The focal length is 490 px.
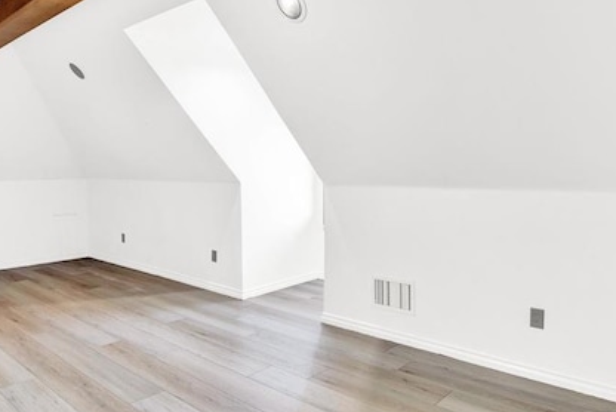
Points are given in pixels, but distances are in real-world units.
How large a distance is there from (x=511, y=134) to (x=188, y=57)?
2141 millimetres

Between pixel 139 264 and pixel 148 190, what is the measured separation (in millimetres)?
782

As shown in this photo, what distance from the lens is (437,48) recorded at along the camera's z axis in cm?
214

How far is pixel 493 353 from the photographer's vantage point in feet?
8.82

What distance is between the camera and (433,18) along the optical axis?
6.68 ft

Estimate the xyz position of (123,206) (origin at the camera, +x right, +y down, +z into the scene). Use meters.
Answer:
(-1.96, 0.01, 4.98)

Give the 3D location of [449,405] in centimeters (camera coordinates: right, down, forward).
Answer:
(63, 89, 227)

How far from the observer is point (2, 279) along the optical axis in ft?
14.4

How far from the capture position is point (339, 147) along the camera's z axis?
9.64 ft

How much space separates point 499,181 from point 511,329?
77 cm

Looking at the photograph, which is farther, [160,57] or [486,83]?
[160,57]

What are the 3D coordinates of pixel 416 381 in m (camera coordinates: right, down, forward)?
(0.53, 0.87, 2.50)

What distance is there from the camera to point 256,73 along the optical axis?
283 cm

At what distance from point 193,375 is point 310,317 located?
3.80ft

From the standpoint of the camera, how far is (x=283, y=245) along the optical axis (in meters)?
4.25

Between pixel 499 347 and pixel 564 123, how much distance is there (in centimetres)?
120

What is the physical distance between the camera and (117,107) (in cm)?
384

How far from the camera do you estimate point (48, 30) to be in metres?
3.32

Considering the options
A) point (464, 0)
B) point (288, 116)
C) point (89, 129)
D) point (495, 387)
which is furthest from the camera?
point (89, 129)

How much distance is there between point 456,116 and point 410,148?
349mm

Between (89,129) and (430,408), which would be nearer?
(430,408)

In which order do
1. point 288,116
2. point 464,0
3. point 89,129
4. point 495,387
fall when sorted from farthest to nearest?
point 89,129 → point 288,116 → point 495,387 → point 464,0

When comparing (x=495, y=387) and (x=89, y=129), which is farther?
(x=89, y=129)
